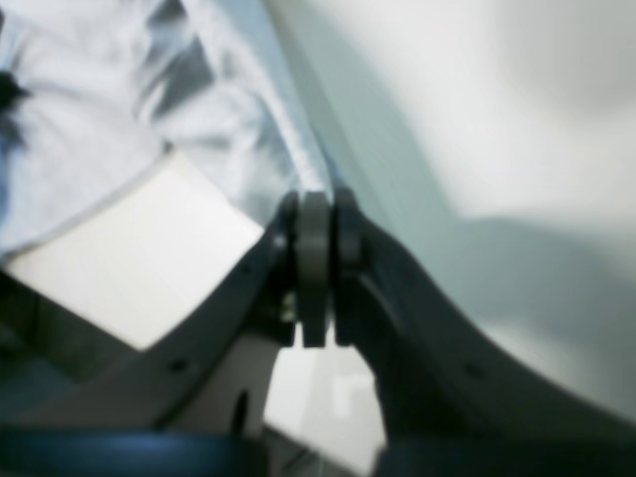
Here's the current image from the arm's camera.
Less than 10 centimetres between the lens and the spot at pixel x=133, y=292? (Y/N) -> N
What's the z-distance of the cloth located at x=93, y=116 from the camera? Roughly is fine. Tell me briefly. -> I'd say 33 centimetres.
Which of these two is further from the camera: the spot at pixel x=471, y=13, the spot at pixel x=630, y=68? Tell me briefly. -> The spot at pixel x=471, y=13, by depth.
